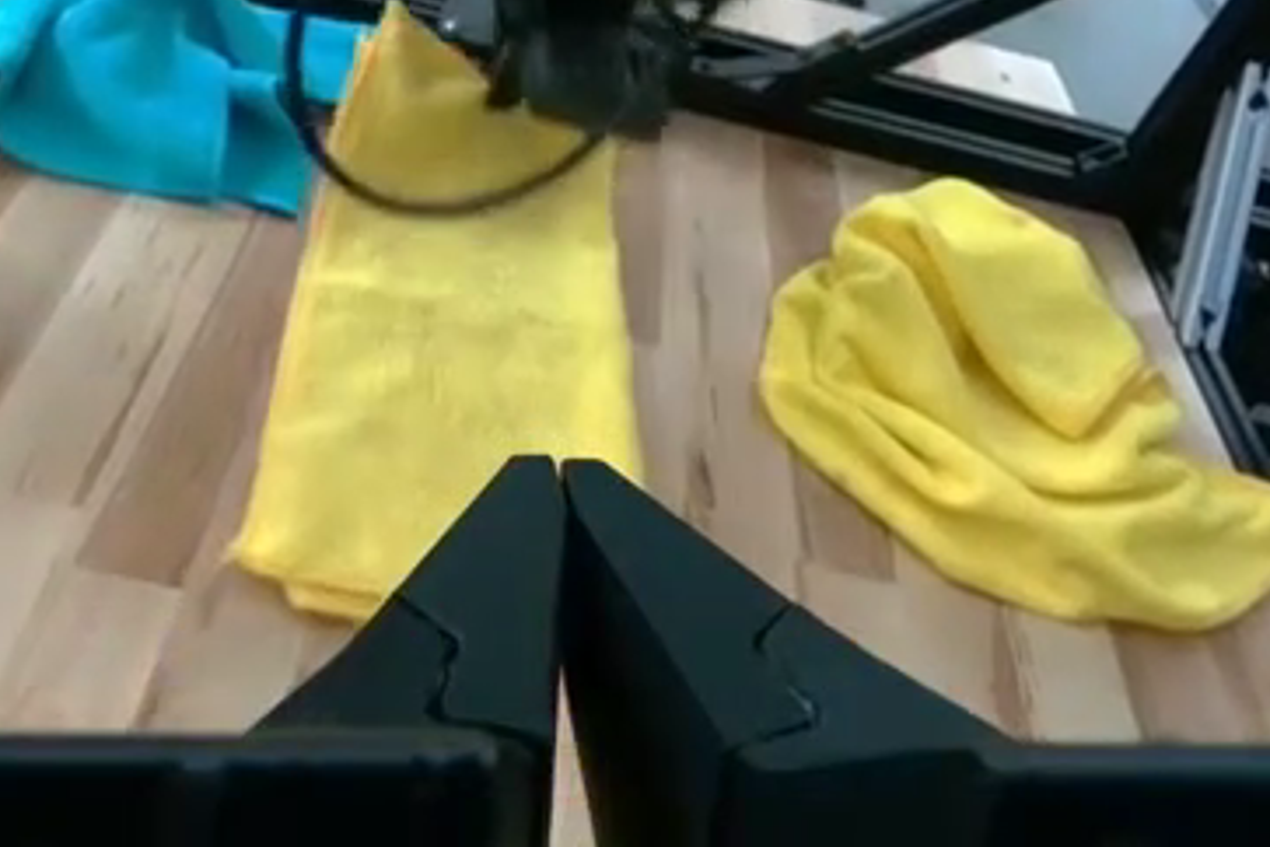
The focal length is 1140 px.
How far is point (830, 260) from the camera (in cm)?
54.4
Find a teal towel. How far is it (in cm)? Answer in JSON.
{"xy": [110, 64], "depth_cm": 53.6}
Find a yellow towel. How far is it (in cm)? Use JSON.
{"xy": [967, 393], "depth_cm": 51.0}
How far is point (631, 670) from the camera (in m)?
0.075
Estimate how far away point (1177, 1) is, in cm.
280.3
